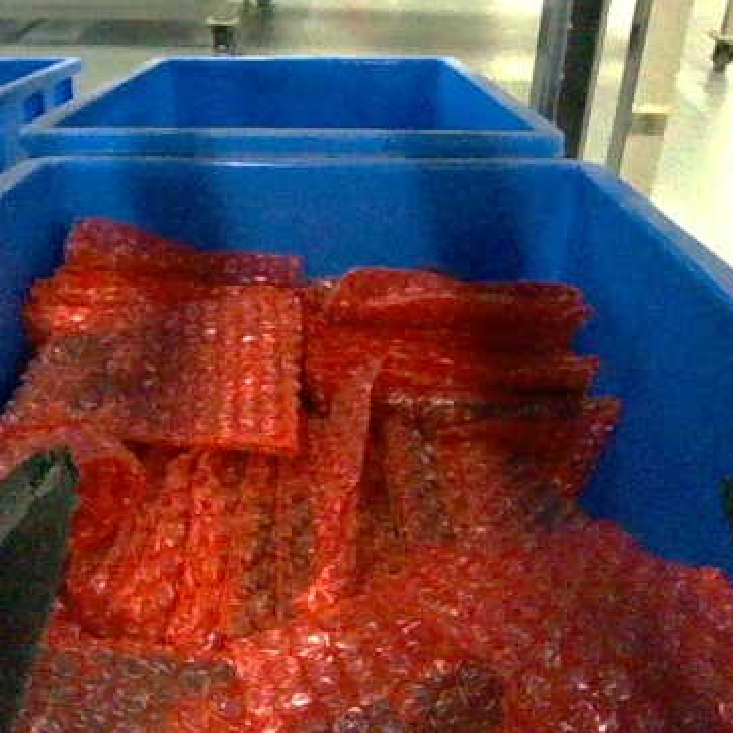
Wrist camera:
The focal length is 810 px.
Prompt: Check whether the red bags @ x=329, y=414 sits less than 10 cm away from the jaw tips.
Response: No

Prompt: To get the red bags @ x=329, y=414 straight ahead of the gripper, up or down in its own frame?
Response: Down

